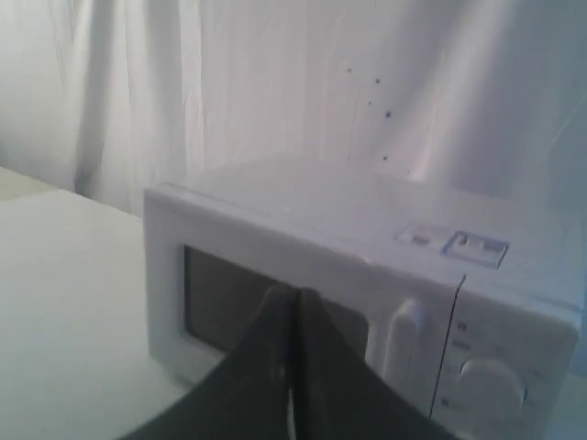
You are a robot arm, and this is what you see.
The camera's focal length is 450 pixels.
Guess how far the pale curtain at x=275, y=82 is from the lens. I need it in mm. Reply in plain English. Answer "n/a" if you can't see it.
Looks like 846 millimetres.
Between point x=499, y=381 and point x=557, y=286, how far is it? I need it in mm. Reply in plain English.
They're about 79 millimetres apart.
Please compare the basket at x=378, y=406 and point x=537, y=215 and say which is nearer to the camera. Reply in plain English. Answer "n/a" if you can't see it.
n/a
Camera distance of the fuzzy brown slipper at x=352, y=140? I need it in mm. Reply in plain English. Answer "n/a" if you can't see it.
n/a
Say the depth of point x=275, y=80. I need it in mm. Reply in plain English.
It's about 844 millimetres away.
